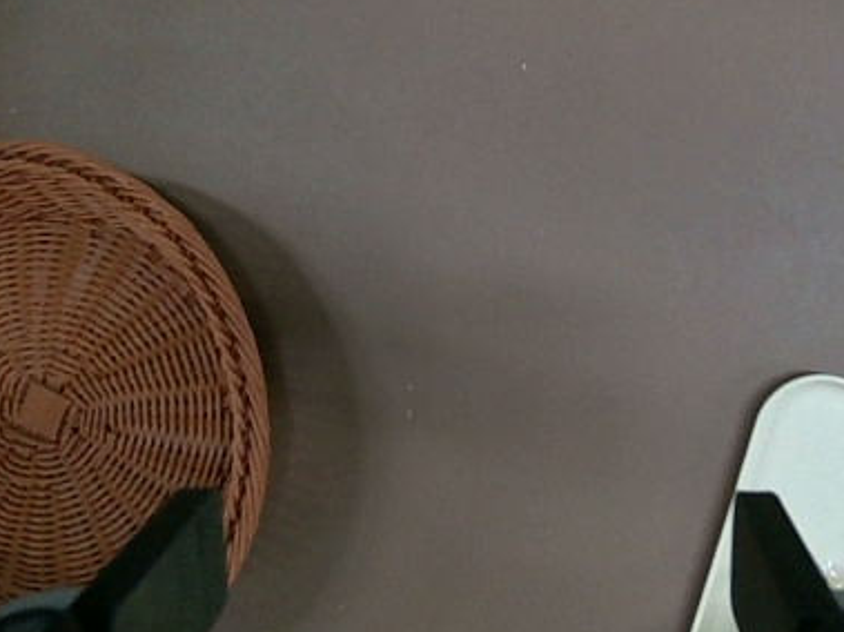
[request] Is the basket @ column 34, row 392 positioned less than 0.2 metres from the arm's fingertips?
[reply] No.
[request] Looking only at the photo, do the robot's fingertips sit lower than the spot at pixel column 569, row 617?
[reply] No.
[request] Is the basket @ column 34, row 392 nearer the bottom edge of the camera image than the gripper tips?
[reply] No.
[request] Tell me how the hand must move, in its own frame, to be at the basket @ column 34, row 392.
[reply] 0.270 metres left, 0.091 metres down, 0.300 metres forward.
